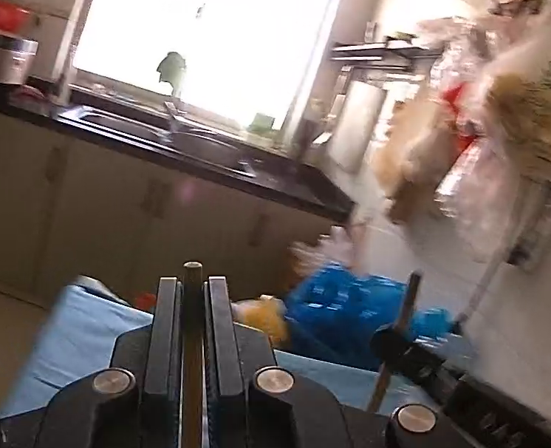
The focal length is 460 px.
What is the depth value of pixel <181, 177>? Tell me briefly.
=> I'd estimate 1.58m.
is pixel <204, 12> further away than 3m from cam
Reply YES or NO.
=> NO
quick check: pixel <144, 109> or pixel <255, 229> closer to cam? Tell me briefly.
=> Pixel <255, 229> sits closer.
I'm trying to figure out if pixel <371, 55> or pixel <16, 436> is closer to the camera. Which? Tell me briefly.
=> Pretty sure it's pixel <16, 436>.
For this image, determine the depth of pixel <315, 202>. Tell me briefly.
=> Roughly 1.72m from the viewpoint.
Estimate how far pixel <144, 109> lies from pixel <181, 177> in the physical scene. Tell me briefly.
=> About 0.60m apart.
